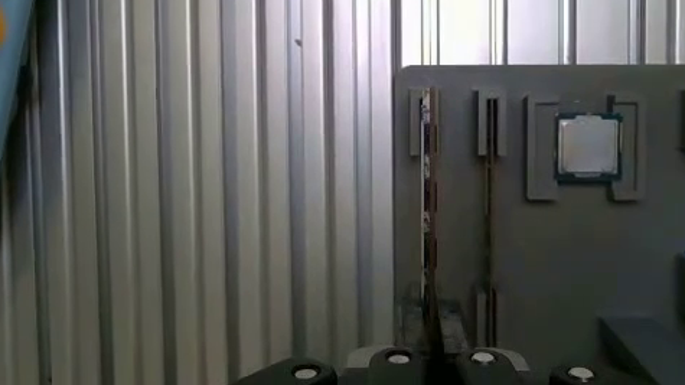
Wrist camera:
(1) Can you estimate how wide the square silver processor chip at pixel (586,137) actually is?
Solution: That'd be about 3.3 centimetres.
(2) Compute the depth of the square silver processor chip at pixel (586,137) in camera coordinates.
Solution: Somewhere near 30.7 centimetres.
